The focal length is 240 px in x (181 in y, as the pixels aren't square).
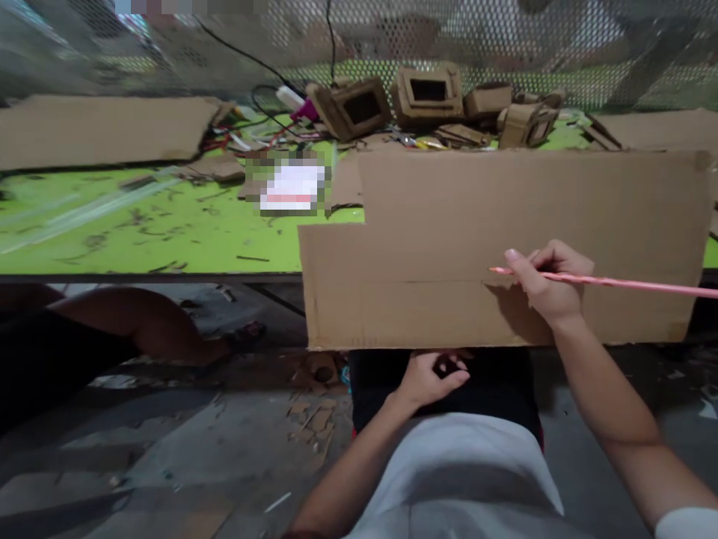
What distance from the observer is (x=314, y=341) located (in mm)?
310

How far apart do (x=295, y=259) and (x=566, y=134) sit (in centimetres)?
65.5

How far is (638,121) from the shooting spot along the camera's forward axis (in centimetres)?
36.0

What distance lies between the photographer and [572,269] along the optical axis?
159 mm

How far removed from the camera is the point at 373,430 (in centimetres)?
30.2

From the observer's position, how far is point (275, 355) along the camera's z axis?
1.163 meters

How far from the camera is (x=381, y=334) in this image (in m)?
0.286

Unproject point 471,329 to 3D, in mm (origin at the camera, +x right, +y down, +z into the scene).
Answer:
(130, 94, 254)

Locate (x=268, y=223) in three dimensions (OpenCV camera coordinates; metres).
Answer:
(-0.117, -0.084, 0.393)

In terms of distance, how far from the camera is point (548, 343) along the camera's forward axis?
0.229m

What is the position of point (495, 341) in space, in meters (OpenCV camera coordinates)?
(0.158, 0.115, 0.248)

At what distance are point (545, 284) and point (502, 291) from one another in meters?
0.071

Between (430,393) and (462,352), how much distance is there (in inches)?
3.03

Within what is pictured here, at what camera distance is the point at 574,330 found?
0.589 ft

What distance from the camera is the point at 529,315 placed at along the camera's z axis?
0.232m
